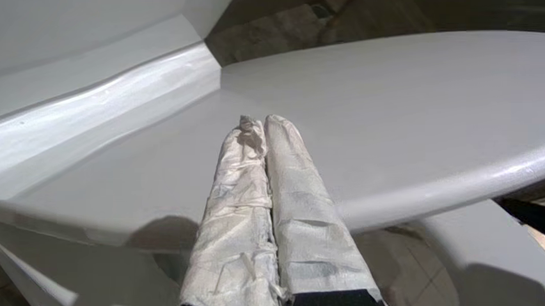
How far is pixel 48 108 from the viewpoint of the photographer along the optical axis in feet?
1.593

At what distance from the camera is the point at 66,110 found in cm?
49.7

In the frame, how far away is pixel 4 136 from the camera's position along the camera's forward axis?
0.448 metres

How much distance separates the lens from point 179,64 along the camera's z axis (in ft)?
2.014

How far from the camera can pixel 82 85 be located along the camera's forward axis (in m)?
0.511

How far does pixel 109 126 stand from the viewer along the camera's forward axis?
499 mm
